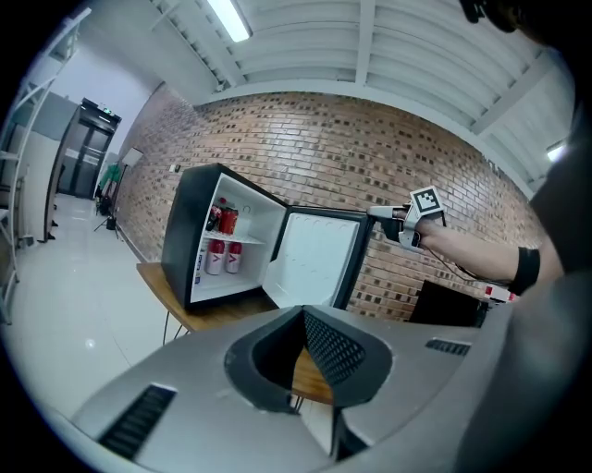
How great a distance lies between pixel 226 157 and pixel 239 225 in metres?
0.904

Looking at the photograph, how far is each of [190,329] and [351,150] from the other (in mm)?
1361

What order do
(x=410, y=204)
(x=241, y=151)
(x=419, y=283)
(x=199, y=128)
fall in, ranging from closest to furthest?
(x=410, y=204), (x=419, y=283), (x=241, y=151), (x=199, y=128)

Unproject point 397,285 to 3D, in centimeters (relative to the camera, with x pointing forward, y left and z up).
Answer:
(84.0, -69.5, -38.1)

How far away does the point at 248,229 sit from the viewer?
769mm

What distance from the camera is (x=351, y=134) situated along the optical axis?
3.154 feet

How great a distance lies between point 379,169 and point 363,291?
0.897 metres

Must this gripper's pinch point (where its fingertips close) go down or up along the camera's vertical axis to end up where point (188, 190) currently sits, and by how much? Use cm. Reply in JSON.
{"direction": "up", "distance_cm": 20.3}

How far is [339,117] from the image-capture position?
987 millimetres

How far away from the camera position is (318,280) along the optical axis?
1.734 feet

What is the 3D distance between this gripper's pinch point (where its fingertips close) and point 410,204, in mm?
328

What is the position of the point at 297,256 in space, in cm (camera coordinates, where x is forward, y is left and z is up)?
(60.8, 0.9, -10.9)

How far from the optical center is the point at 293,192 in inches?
40.13

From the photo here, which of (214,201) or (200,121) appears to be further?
(200,121)

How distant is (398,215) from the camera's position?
1.000ft

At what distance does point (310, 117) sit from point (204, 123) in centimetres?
135.4

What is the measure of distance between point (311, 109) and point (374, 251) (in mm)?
1337

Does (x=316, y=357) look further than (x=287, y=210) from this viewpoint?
No

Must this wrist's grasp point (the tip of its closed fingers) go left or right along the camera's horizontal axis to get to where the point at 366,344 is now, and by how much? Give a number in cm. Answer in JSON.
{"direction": "right", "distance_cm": 2.2}

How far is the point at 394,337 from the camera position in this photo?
0.048 meters

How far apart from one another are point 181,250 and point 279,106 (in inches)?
59.23

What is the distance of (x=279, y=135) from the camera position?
42.33 inches

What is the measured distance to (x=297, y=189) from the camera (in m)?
1.016

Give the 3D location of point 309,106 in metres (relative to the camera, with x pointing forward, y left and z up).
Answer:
(1.046, -0.093, 1.171)

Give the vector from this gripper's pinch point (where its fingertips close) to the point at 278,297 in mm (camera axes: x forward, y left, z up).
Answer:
(479, 100, -241)

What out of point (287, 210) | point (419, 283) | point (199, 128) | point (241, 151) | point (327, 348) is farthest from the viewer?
point (199, 128)

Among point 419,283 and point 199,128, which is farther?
point 199,128
